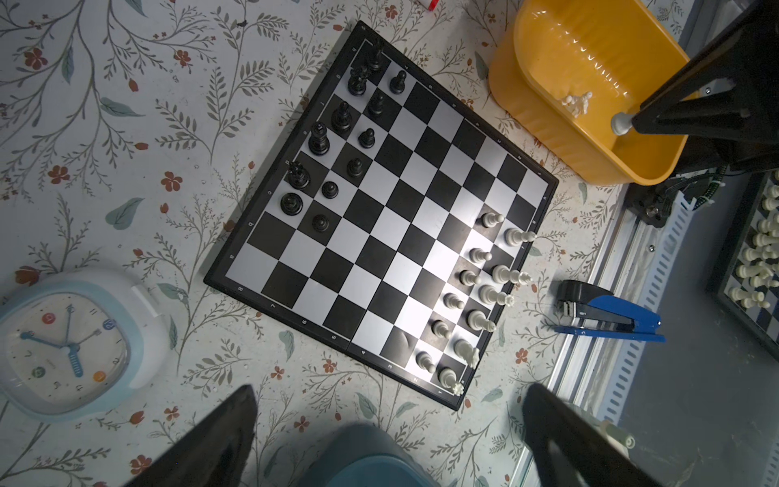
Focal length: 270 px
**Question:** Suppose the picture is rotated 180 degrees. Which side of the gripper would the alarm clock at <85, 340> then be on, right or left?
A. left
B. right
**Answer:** B. right

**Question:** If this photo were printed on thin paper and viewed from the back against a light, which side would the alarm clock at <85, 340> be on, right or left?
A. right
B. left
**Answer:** A. right

